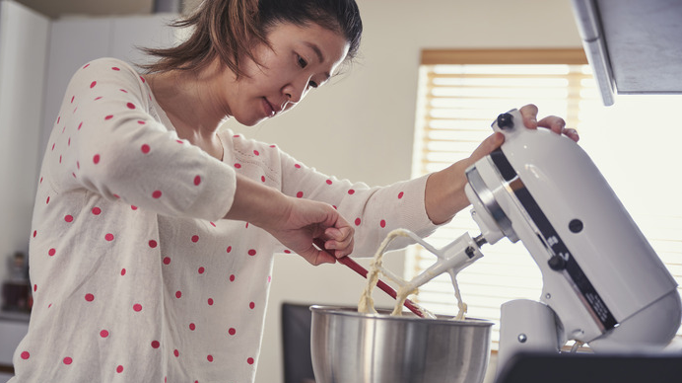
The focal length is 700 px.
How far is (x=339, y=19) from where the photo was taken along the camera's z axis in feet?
3.31

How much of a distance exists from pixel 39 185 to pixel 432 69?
2631mm

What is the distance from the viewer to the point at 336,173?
3375 mm

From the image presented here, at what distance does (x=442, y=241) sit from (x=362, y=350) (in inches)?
101

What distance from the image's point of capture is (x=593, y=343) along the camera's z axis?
0.74 m

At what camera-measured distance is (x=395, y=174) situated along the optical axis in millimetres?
3299

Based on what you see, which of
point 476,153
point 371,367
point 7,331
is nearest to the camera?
point 371,367

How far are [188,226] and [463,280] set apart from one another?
7.86 ft

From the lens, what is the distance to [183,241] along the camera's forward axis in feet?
3.14

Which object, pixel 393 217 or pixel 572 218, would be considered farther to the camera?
pixel 393 217

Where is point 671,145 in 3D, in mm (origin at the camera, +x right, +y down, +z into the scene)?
(1408, -195, 3020)

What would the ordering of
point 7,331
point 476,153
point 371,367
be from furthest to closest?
point 7,331 > point 476,153 > point 371,367

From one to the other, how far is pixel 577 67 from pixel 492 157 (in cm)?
254

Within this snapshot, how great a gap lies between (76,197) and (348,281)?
251cm

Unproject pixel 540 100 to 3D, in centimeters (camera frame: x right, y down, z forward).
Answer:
(90, -41, 319)

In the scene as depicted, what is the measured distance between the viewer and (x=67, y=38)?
324 cm

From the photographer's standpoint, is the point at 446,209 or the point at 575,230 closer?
the point at 575,230

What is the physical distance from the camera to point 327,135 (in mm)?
3407

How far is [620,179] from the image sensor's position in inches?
120

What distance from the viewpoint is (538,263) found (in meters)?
0.78

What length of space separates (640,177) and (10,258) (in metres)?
2.82

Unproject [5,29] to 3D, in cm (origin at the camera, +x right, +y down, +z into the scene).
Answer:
(-148, -72, 307)
